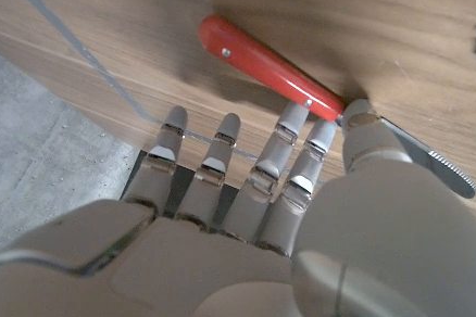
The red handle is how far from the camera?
0.121 m

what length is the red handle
0.084 m

